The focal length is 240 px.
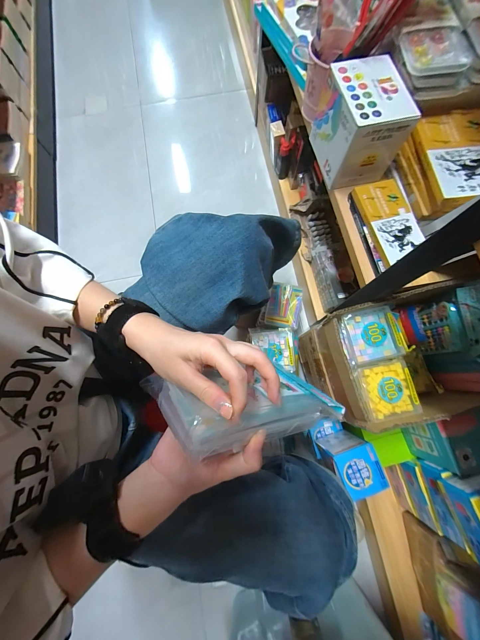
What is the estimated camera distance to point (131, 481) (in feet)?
0.800

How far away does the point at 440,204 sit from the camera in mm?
426

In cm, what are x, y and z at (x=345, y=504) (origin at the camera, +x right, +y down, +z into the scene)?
(16.6, 29.1, 38.4)

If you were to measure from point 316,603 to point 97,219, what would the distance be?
1.159 m

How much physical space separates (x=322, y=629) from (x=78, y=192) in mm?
1444

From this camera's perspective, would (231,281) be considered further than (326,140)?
No

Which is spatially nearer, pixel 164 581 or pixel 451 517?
pixel 451 517

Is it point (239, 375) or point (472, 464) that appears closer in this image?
point (239, 375)

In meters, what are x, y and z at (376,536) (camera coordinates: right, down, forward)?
(0.358, 0.568, 0.642)

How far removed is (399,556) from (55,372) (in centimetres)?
85.9

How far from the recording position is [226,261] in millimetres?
342

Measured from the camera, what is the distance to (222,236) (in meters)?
0.340

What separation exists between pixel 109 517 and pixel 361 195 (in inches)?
24.27

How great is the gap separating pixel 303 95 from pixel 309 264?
0.405 metres

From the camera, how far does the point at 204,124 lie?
3.291 ft

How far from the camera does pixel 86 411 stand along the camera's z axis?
0.304 meters

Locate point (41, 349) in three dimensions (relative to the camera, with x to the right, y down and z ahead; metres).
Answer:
(-0.187, 0.027, 0.231)

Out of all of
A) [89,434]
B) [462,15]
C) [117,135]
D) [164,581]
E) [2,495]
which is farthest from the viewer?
[117,135]

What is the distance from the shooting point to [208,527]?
0.963 ft

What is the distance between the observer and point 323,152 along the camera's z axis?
1.666ft

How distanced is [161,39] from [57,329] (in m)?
2.079

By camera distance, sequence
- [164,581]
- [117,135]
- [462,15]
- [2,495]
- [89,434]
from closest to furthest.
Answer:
1. [2,495]
2. [89,434]
3. [462,15]
4. [164,581]
5. [117,135]

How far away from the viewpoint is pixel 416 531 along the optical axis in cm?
54.1
